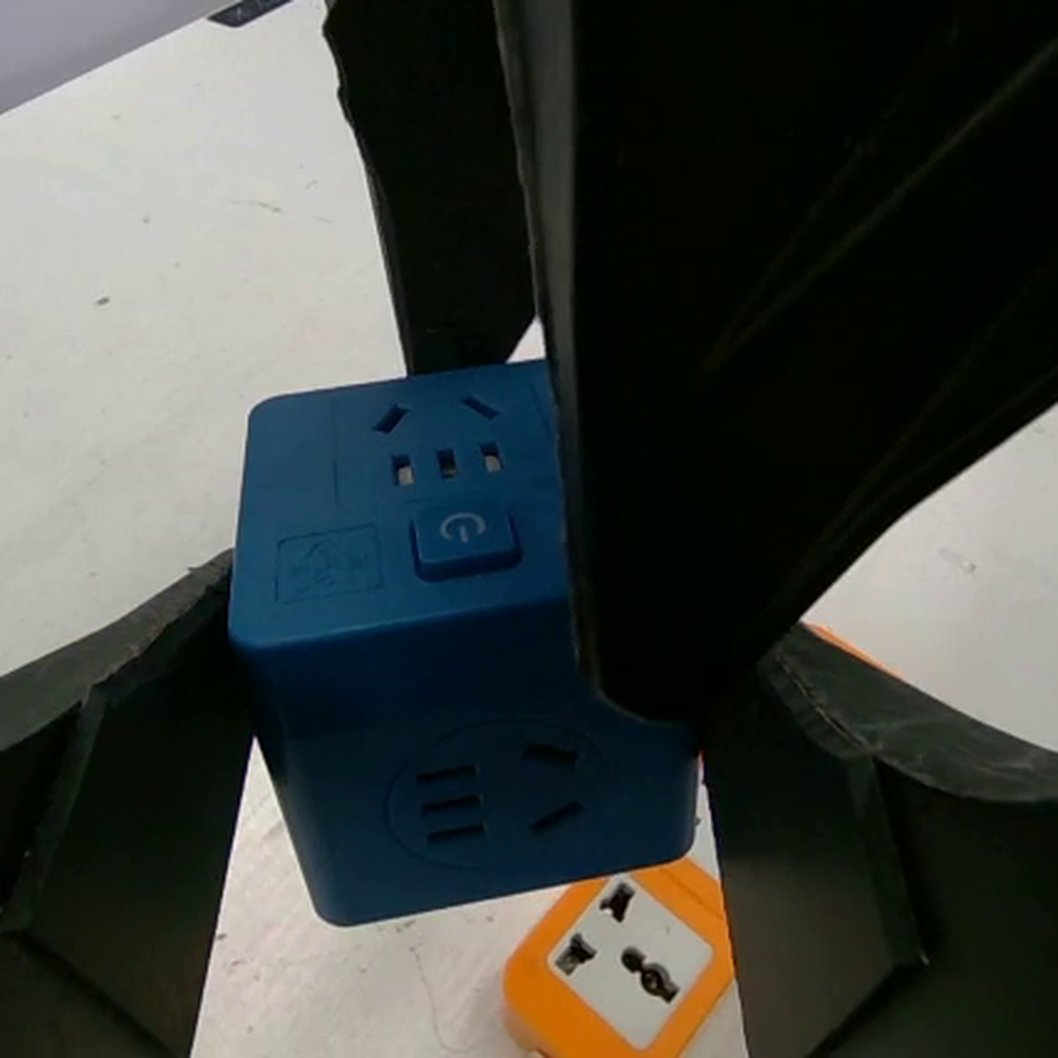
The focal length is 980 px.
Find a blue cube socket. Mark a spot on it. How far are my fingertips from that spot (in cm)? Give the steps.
Where the fingertips would meet: pixel (481, 582), depth ≈ 14.9 cm
Blue cube socket: pixel (449, 761), depth ≈ 12.4 cm
Forward = object depth - fingertip depth = 12.4 - 14.9 = -2.5 cm
Right of the fingertips ≈ -0.3 cm
Down from the fingertips ≈ 2.0 cm
Straight-line distance = √(forward² + right² + down²) = √((-2.5)² + (-0.3)² + 2.0²) = 3.2 cm
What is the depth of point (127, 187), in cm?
58.3
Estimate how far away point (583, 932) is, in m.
0.269
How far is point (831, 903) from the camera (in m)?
0.081
